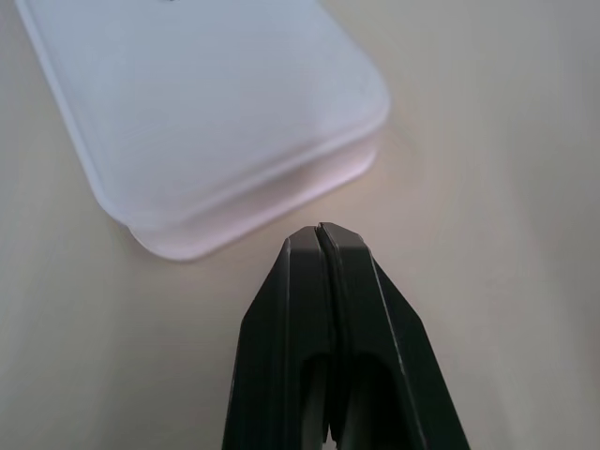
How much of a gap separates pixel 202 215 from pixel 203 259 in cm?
2.3

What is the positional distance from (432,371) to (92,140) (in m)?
0.099

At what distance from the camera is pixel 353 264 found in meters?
0.068

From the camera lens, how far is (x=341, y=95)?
0.350 ft

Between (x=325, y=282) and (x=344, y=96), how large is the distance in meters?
0.064

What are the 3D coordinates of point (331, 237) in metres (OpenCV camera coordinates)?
(0.008, 0.003, 0.078)

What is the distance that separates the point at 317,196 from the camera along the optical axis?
0.390 feet

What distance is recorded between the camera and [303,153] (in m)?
0.099

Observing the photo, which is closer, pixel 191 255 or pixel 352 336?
pixel 352 336

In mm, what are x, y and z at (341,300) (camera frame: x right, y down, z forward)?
(8, 13, 61)

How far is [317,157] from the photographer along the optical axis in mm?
101

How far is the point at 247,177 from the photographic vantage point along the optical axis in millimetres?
93

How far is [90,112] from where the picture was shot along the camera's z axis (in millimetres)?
104

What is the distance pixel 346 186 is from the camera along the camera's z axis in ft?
0.404

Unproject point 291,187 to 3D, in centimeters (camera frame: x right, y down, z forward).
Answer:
(-0.1, -1.1, 10.6)

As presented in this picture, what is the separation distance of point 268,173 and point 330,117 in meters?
0.025

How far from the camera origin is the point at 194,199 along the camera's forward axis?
89 mm

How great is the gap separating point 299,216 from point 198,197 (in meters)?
0.039
